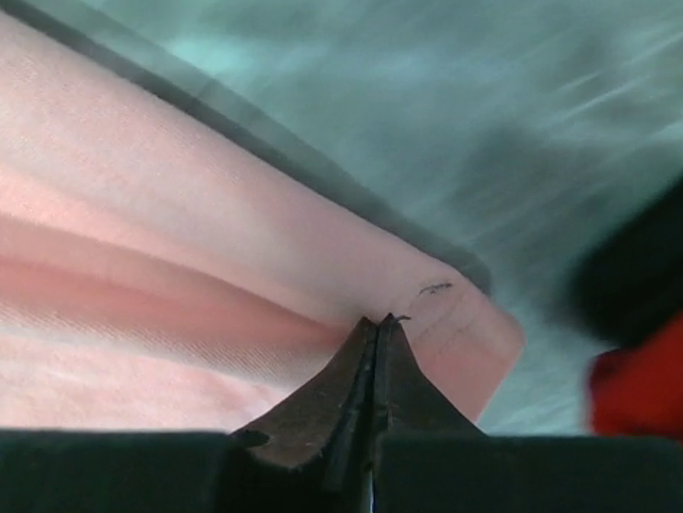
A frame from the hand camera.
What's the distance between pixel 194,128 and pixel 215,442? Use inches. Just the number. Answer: 3.4
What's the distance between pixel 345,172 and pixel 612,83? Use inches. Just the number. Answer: 2.5
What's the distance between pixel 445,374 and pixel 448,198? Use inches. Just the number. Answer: 2.2
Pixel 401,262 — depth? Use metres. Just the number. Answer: 0.142
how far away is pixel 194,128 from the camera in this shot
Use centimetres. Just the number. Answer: 11.0
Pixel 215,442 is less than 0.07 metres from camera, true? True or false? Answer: true
